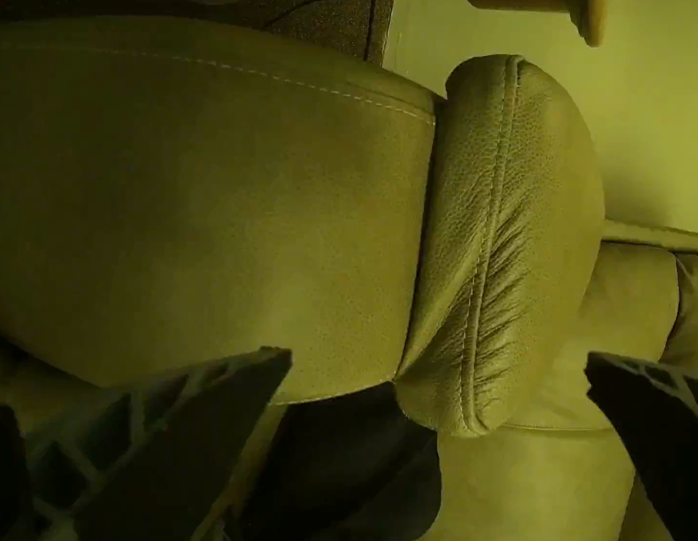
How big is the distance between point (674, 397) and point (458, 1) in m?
1.385

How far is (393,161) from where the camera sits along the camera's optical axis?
184mm

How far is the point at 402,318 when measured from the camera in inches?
8.24

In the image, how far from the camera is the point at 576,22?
14.13 inches

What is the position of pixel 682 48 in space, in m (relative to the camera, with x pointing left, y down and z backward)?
(-0.808, -0.546, -0.955)

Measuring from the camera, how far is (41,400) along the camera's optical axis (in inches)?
7.35

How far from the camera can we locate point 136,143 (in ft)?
0.531

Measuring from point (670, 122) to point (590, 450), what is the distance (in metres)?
0.851

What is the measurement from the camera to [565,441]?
58.2cm

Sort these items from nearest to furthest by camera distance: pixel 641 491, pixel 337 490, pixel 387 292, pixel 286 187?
pixel 286 187, pixel 387 292, pixel 337 490, pixel 641 491

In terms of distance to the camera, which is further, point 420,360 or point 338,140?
point 420,360

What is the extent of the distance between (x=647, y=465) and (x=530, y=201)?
12.8cm

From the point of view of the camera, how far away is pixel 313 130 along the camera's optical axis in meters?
0.166

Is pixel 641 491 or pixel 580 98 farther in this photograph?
pixel 580 98

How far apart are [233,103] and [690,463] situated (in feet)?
0.522

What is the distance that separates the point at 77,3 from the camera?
1.830 ft

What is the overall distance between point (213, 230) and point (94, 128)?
0.056m

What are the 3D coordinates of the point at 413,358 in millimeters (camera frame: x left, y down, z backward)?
(-29, 41, -219)

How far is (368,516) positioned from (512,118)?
0.272m

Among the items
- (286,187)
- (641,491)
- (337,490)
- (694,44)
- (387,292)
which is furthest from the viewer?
(694,44)

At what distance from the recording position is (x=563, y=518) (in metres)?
0.601

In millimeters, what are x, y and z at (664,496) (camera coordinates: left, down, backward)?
(-59, 45, -80)

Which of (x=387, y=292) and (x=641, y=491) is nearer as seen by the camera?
(x=387, y=292)
